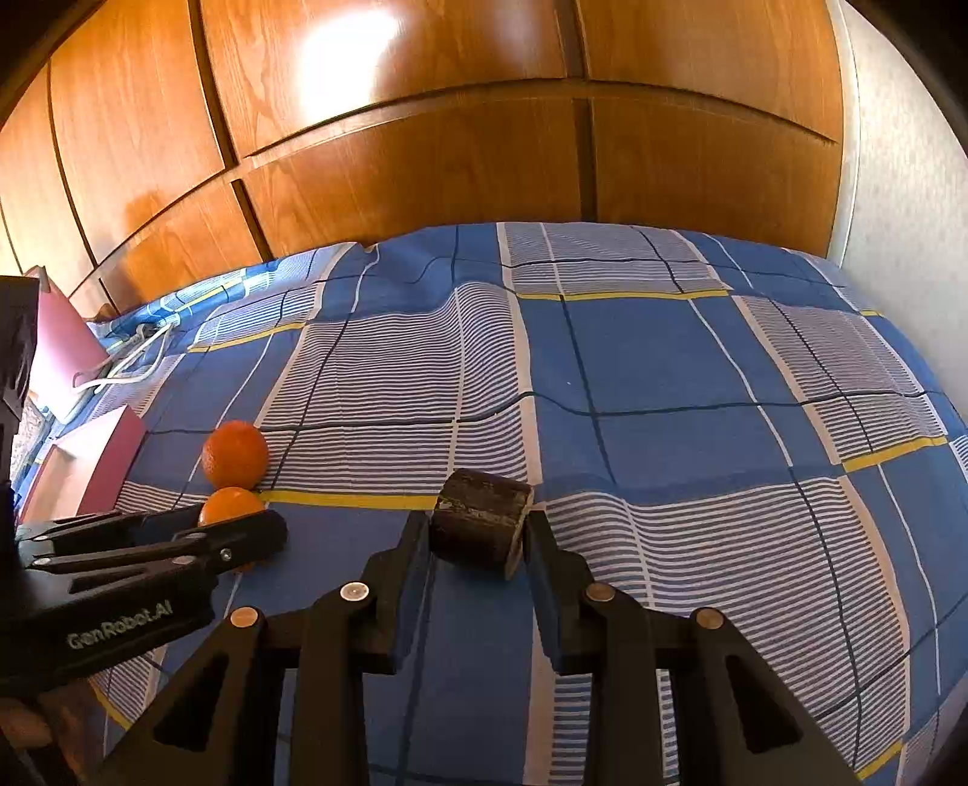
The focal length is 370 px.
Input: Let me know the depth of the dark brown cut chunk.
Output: 0.110 m.
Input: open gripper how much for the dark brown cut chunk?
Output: 0.028 m.
